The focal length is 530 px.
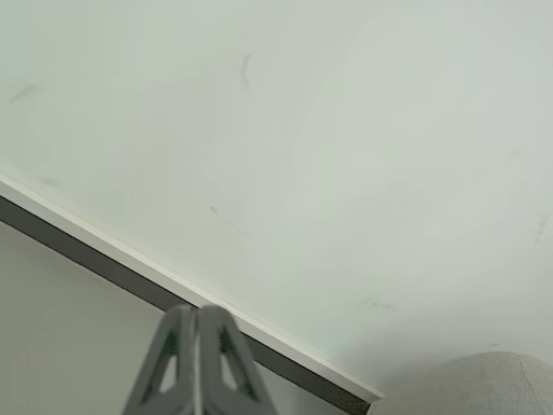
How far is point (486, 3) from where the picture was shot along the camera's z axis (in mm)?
611

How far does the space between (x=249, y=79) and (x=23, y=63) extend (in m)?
0.271

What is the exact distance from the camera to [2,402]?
52.2cm

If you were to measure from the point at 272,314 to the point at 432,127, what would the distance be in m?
0.347

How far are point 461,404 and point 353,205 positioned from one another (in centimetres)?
27.9

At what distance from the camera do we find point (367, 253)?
764 mm

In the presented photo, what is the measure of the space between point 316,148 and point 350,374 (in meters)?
0.415

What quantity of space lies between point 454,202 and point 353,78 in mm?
216

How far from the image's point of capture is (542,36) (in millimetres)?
629

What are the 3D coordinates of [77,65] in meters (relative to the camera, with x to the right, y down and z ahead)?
(-0.236, -0.170, 0.617)

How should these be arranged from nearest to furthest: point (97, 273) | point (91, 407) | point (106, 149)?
point (91, 407) < point (106, 149) < point (97, 273)

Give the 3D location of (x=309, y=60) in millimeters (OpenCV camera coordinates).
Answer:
(34, -162, 630)

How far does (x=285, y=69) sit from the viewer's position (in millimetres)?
633

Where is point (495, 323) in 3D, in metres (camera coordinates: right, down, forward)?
(0.324, 0.177, 0.833)

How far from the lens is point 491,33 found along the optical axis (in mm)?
626

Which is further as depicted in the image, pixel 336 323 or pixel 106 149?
pixel 336 323

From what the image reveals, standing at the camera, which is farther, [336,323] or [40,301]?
[336,323]

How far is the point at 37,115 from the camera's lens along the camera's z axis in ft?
2.115

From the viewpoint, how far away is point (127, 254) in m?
0.745

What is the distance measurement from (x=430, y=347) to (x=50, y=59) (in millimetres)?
692

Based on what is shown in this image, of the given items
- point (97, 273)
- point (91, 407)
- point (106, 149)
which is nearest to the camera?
point (91, 407)

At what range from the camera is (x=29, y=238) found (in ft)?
2.376
